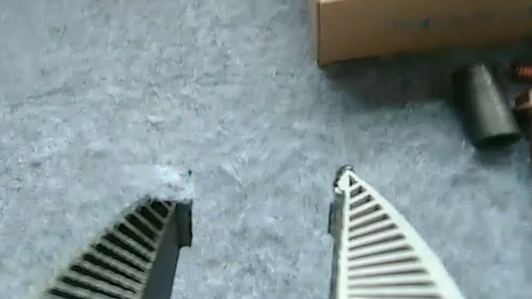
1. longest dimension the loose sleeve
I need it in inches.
1.4
